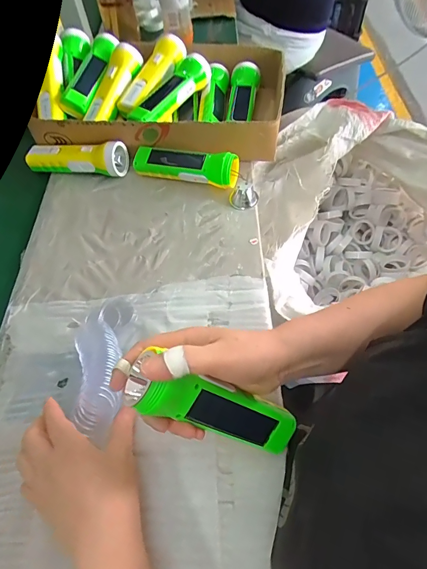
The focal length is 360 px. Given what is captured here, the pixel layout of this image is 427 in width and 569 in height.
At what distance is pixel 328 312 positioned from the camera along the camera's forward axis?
1.133 ft

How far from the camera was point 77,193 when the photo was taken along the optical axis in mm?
528

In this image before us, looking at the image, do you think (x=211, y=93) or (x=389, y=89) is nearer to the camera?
(x=211, y=93)

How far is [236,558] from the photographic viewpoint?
31.6cm

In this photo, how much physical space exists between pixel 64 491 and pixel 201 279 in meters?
0.27

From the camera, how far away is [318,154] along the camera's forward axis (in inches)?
22.64

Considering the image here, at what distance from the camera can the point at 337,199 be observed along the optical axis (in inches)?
30.33

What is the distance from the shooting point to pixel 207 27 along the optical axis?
639 millimetres

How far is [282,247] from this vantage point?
0.56 metres

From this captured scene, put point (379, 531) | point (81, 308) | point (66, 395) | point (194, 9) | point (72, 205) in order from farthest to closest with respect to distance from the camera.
1. point (194, 9)
2. point (72, 205)
3. point (81, 308)
4. point (66, 395)
5. point (379, 531)

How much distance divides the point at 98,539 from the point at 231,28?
73.7cm

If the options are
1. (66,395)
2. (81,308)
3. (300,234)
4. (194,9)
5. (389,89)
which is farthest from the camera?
(389,89)

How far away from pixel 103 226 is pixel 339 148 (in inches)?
15.66

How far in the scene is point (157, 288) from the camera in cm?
46.5

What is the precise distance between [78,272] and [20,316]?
8.5 centimetres

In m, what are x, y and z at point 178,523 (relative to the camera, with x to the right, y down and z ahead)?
(-0.032, 0.218, 0.332)

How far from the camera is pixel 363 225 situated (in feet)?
2.54

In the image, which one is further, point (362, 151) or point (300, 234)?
point (362, 151)

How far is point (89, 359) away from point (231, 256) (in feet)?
0.71

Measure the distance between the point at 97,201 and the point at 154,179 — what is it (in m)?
0.09

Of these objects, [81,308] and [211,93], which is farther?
[211,93]

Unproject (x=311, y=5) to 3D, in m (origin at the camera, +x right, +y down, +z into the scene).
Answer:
(0.184, -0.526, 0.687)

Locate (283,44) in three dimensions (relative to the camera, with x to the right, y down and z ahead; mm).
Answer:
(151, -520, 791)
